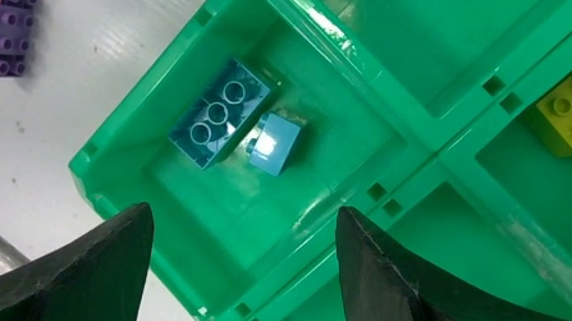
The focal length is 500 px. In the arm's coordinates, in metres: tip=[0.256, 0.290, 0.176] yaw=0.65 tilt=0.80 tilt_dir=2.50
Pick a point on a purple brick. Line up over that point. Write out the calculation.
Purple brick: pixel (0, 45)
Where the gripper would land: (325, 155)
Error right in the picture ≈ -0.206 m
Error up in the picture ≈ 0.068 m
Picture right, in the arm's axes = (cos(yaw), sin(yaw)) = (cos(0.65), sin(0.65)) = (0.796, 0.605)
Picture up, in the arm's axes = (-sin(yaw), cos(yaw)) = (-0.605, 0.796)
Move = error right × picture right + error up × picture up = -0.206 × (0.796, 0.605) + 0.068 × (-0.605, 0.796) = (-0.205, -0.071) m
New position = tip + move = (0.256, 0.290) + (-0.205, -0.071) = (0.051, 0.219) m
Length of the move = √((-0.205)² + (-0.071)²) = 0.217 m
Lined up already (within 0.02 m)? 0.217 ≥ 0.02, so no
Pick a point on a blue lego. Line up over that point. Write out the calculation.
Blue lego: pixel (211, 125)
Where the gripper would land: (325, 155)
Error right in the picture ≈ -0.064 m
Error up in the picture ≈ 0.018 m
Picture right, in the arm's axes = (cos(yaw), sin(yaw)) = (cos(0.65), sin(0.65)) = (0.796, 0.605)
Picture up, in the arm's axes = (-sin(yaw), cos(yaw)) = (-0.605, 0.796)
Move = error right × picture right + error up × picture up = -0.064 × (0.796, 0.605) + 0.018 × (-0.605, 0.796) = (-0.062, -0.024) m
New position = tip + move = (0.256, 0.290) + (-0.062, -0.024) = (0.194, 0.266) m
Length of the move = √((-0.062)² + (-0.024)²) = 0.066 m
Lined up already (within 0.02 m)? 0.066 ≥ 0.02, so no
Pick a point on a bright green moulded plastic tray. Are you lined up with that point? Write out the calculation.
Bright green moulded plastic tray: pixel (405, 26)
Where the gripper would land: (325, 155)
Error right in the picture ≈ 0.043 m
Error up in the picture ≈ 0.074 m
Picture right, in the arm's axes = (cos(yaw), sin(yaw)) = (cos(0.65), sin(0.65)) = (0.796, 0.605)
Picture up, in the arm's axes = (-sin(yaw), cos(yaw)) = (-0.605, 0.796)
Move = error right × picture right + error up × picture up = 0.043 × (0.796, 0.605) + 0.074 × (-0.605, 0.796) = (-0.011, 0.085) m
New position = tip + move = (0.256, 0.290) + (-0.011, 0.085) = (0.245, 0.375) m
Length of the move = √((-0.011)² + 0.085²) = 0.086 m
Lined up (within 0.02 m)? 0.086 ≥ 0.02, so no
